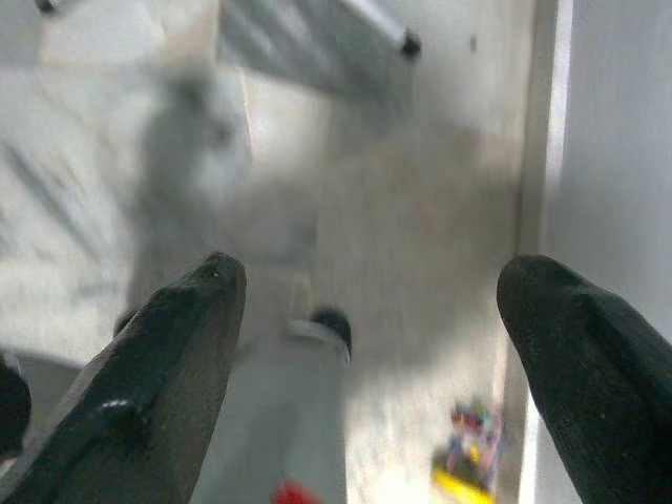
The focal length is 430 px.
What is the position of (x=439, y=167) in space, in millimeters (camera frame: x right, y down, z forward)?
(150, -116, 621)

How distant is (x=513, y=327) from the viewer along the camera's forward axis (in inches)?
3.74

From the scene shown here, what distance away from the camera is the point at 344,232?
61.7 cm

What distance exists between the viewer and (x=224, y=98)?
633mm

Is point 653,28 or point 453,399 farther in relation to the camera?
point 453,399

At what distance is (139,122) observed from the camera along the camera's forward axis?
63.4cm

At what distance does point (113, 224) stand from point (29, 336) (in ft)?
0.66

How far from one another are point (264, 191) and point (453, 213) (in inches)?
10.82

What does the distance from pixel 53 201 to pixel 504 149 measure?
2.192 ft

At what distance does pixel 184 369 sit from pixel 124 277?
62.4cm

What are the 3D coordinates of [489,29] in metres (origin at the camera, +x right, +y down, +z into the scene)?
(0.228, -0.323, 0.632)

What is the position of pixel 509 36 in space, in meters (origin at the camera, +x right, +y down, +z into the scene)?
(0.257, -0.313, 0.630)

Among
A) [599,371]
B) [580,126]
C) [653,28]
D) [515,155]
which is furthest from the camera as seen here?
[515,155]

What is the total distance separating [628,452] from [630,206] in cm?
38.9

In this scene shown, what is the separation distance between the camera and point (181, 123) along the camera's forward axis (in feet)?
2.08

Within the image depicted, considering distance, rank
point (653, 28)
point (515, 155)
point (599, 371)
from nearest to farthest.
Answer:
point (599, 371)
point (653, 28)
point (515, 155)

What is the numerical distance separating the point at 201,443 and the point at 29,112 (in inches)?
29.72

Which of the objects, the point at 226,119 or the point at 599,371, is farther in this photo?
the point at 226,119

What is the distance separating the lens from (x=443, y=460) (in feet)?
1.91

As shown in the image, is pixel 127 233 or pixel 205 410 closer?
pixel 205 410

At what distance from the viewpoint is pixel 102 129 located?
63.6 cm

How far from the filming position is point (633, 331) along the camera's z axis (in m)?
0.07

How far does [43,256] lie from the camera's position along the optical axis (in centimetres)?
62.6
